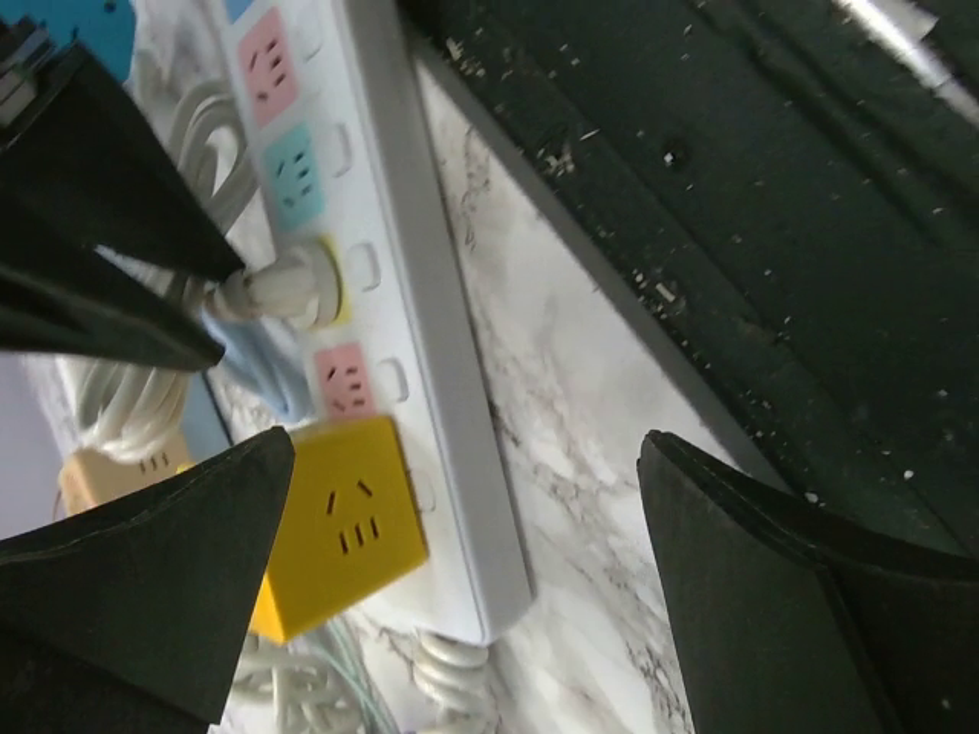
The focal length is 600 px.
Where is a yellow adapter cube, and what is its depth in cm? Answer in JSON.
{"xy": [348, 539], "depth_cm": 20.0}
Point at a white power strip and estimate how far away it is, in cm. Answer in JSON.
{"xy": [325, 84], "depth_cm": 20.7}
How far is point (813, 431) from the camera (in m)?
0.17
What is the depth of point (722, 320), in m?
0.18
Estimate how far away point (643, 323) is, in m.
0.19
